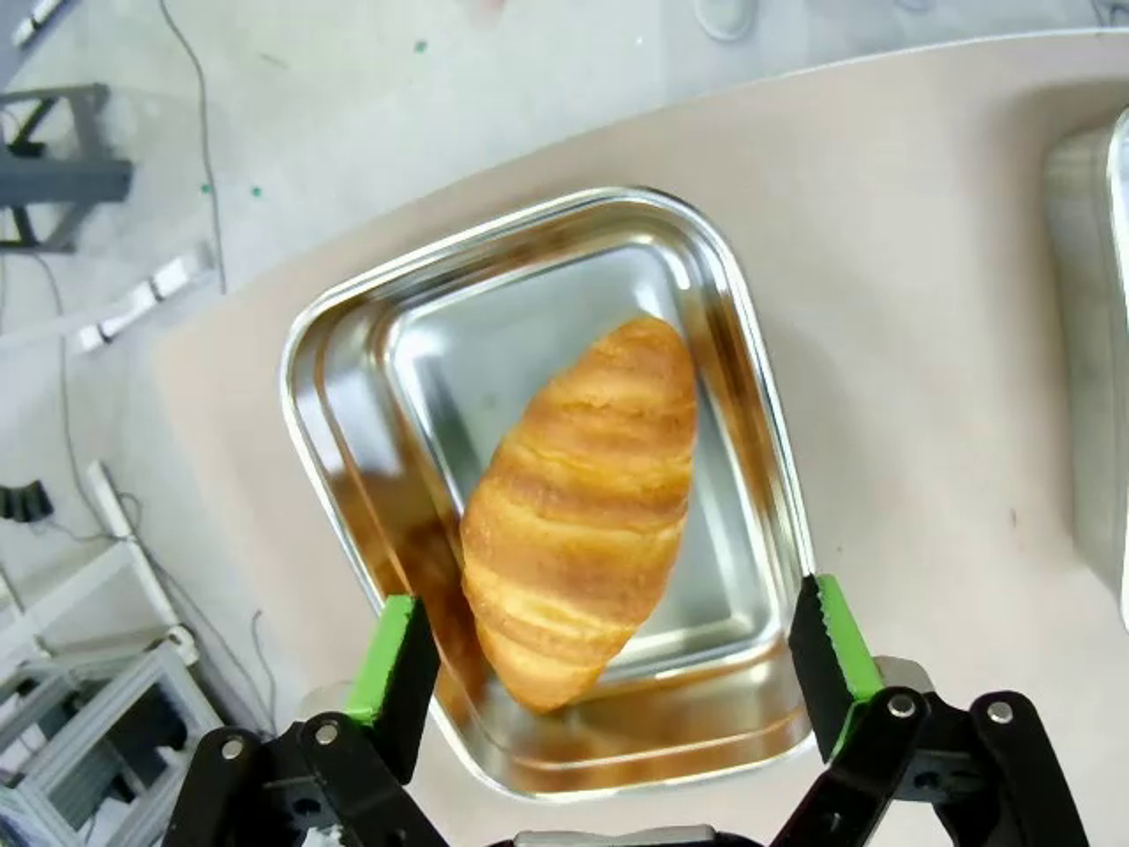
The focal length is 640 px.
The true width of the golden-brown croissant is 6.2 centimeters.
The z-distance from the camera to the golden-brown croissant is 17.6 centimeters.
